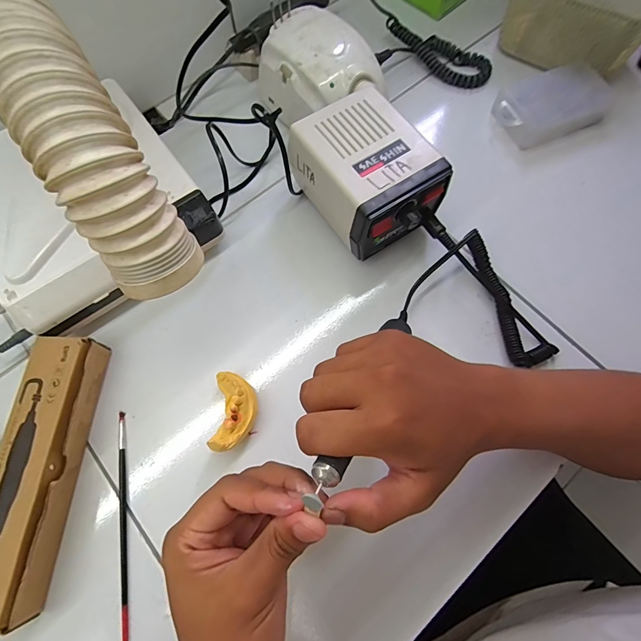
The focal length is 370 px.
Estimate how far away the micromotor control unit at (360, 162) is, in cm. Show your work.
Opposite edges: (317, 110), (416, 228)
Actual span ≈ 15.3 cm
Apparent span = sqrt((416 - 317)^2 + (228 - 110)^2) = 154 px
Distance = focal length * actual span / apparent span = 370 * 15.3 / 154 = 36.8 cm
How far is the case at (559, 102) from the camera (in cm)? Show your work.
Opposite edges: (499, 124), (606, 83)
Actual span ≈ 13.9 cm
Apparent span = sqrt((606 - 499)^2 + (124 - 83)^2) = 115 px
Distance = focal length * actual span / apparent span = 370 * 13.9 / 115 = 44.7 cm
